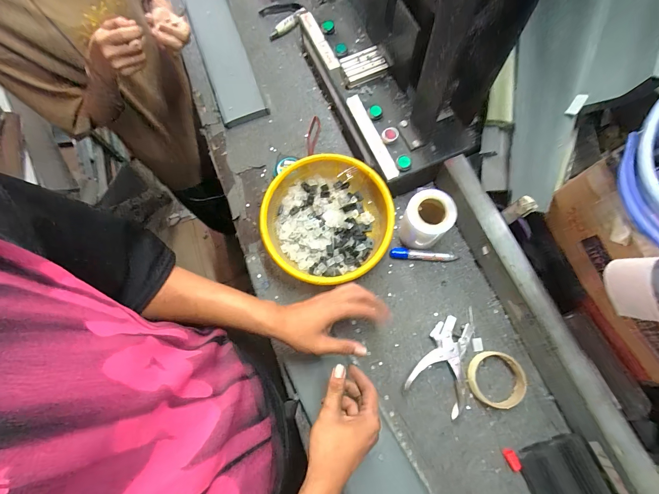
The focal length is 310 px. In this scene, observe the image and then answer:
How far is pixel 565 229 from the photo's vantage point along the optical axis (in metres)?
0.473

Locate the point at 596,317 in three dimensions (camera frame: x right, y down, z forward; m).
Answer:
(0.408, 0.108, 0.468)

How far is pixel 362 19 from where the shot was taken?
62.2cm

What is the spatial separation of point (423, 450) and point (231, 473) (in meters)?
0.350

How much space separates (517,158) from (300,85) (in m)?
0.479

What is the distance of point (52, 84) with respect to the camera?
59.1 cm

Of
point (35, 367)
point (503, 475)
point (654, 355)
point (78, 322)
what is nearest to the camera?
point (35, 367)

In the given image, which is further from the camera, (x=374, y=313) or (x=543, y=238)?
(x=543, y=238)

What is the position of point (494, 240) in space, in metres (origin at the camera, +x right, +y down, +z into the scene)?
(0.278, -0.011, 0.517)

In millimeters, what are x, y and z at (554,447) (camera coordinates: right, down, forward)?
(344, 306, 467)

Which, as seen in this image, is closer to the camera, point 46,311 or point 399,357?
point 46,311

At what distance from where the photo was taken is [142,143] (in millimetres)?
824

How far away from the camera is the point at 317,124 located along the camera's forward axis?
671 millimetres

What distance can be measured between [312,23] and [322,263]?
0.487 m

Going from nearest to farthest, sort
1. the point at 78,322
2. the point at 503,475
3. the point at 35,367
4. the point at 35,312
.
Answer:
the point at 35,367 < the point at 35,312 < the point at 78,322 < the point at 503,475

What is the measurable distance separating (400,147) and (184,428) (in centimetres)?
51.4

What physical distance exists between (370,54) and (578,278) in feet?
1.744

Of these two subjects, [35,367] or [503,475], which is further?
[503,475]

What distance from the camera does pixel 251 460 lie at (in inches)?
12.28

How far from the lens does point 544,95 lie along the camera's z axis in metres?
0.469

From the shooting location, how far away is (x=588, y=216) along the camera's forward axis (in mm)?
430

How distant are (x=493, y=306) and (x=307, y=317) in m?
0.347

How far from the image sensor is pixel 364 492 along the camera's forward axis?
46.8 cm
